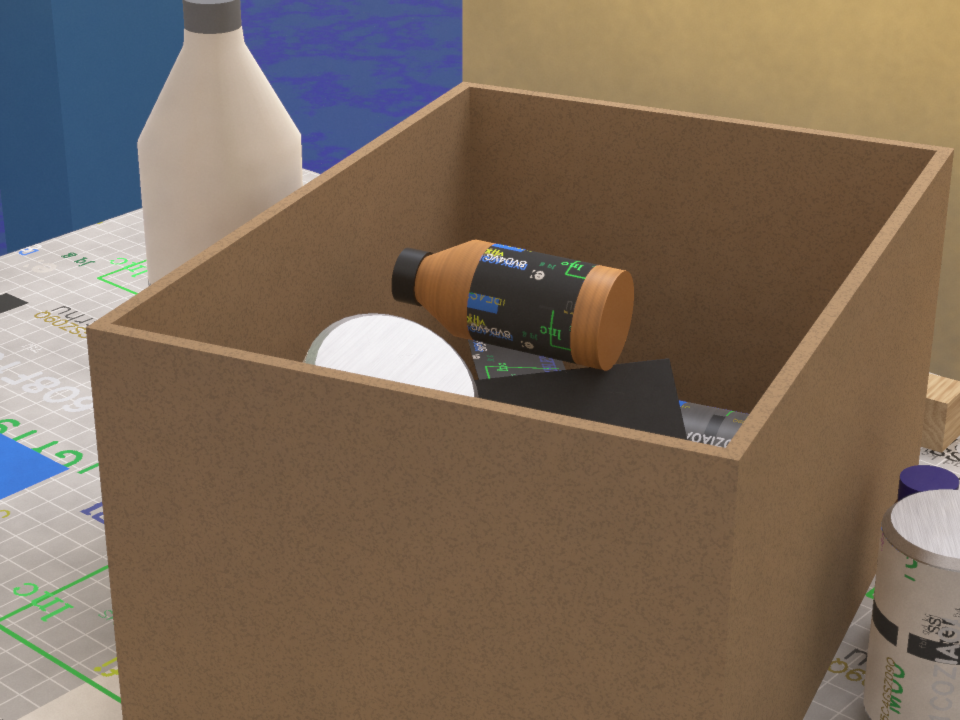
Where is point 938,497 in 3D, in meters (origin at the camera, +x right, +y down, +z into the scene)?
(0.223, 0.067, 0.939)

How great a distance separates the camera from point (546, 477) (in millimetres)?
782

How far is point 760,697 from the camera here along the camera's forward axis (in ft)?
2.810

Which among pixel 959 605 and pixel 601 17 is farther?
pixel 601 17

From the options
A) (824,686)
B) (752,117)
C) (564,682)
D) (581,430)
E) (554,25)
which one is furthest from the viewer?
(554,25)

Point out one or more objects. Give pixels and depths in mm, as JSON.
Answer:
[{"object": "bottle", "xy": [521, 300], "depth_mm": 995}]

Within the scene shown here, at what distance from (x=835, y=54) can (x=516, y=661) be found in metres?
0.895

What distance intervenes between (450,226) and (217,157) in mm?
216

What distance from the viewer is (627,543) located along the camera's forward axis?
778 mm

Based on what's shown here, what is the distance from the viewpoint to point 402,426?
802 mm

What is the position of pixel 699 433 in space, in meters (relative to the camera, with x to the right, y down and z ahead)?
(0.123, 0.041, 1.079)

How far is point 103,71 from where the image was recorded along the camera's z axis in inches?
109.69

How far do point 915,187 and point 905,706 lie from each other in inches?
10.74

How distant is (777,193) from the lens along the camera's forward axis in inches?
43.97

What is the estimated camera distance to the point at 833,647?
1.002 metres

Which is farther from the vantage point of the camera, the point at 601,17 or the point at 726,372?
the point at 601,17

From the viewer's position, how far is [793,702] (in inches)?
36.57

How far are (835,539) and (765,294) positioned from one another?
0.757ft
